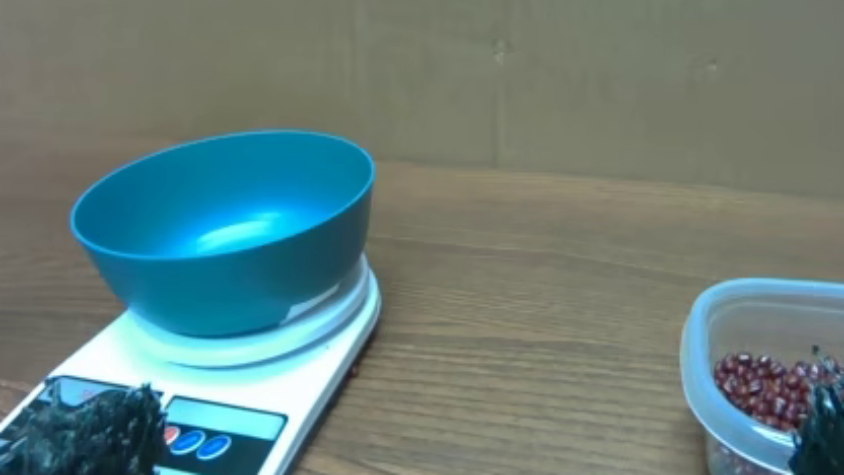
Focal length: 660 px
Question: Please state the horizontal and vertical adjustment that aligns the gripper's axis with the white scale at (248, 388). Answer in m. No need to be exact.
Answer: Move the gripper 0.12 metres left and 0.17 metres down.

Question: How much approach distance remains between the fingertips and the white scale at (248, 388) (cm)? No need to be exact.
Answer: Approx. 19 centimetres.

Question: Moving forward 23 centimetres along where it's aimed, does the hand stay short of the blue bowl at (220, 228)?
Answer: Yes.

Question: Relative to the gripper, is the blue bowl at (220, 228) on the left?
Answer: Yes.

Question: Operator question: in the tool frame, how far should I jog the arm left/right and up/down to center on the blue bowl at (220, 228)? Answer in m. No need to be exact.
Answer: In the tool frame, pointing the fingers straight at the blue bowl at (220, 228) calls for a shift of 0.18 metres left and 0.14 metres down.

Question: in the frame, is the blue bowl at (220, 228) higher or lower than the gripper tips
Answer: The blue bowl at (220, 228) is higher in the frame.

